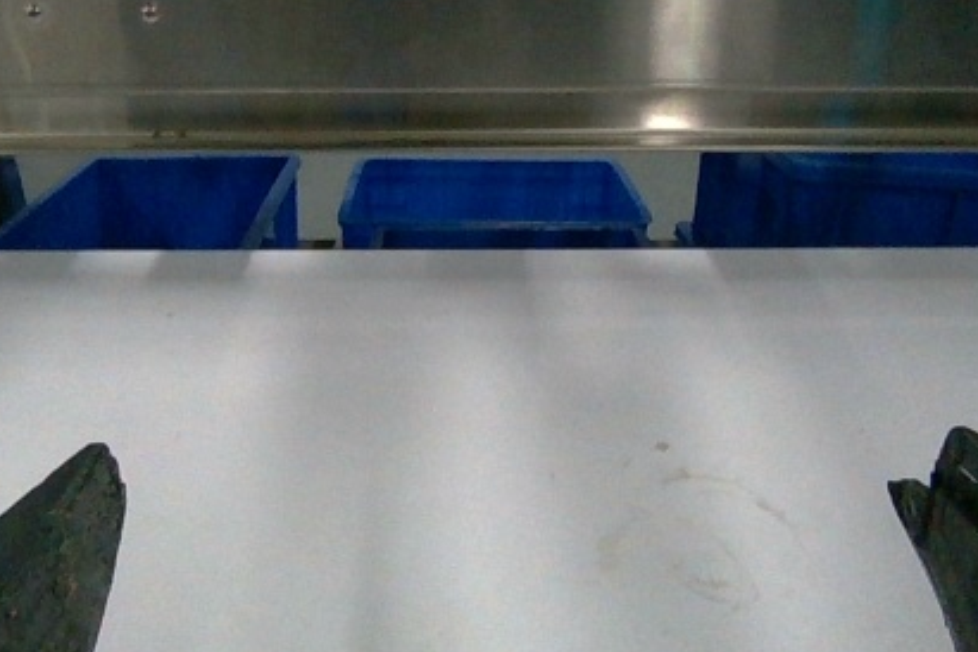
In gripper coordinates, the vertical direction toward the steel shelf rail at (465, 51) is down.
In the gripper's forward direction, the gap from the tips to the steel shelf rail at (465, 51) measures 0.391 meters.
